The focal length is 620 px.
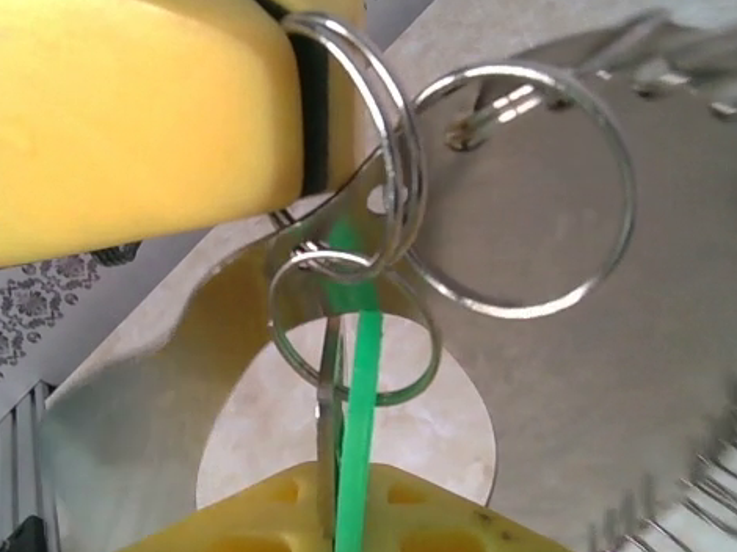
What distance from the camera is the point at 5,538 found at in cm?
52.0

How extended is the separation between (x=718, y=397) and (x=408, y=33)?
1.806 feet

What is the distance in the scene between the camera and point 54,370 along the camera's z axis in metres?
0.693

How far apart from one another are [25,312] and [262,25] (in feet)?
2.335

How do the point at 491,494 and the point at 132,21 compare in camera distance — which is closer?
the point at 132,21

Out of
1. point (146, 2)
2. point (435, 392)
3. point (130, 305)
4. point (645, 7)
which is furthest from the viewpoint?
point (130, 305)

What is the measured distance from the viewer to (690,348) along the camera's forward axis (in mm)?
287

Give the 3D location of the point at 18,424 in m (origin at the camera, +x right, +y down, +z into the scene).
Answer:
(-0.380, 0.161, 0.652)

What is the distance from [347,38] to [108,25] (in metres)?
0.019

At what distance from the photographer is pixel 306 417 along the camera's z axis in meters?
0.406

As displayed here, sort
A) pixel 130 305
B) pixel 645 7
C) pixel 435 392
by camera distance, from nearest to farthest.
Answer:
pixel 435 392, pixel 645 7, pixel 130 305

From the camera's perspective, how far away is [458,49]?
60.4 centimetres

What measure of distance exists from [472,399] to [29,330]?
539mm

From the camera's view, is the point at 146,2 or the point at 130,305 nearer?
the point at 146,2

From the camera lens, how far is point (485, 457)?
1.033 feet

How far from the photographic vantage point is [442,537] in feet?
0.237

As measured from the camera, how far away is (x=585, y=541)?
265 millimetres

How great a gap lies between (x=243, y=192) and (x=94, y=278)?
0.693 metres

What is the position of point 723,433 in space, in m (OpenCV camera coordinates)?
(0.147, 0.065, 0.261)

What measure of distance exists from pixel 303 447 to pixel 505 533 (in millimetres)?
335

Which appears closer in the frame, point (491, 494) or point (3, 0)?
point (3, 0)

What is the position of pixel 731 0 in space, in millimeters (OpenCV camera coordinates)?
(245, -186, 421)

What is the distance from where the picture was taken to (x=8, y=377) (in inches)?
26.41
